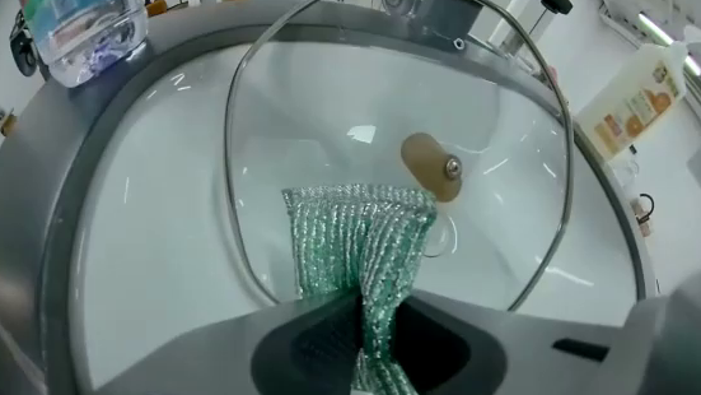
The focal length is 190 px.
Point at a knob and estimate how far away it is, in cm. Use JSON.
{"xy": [430, 166], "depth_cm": 15.4}
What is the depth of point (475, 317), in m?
0.064
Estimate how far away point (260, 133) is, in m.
0.121
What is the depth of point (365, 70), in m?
0.127
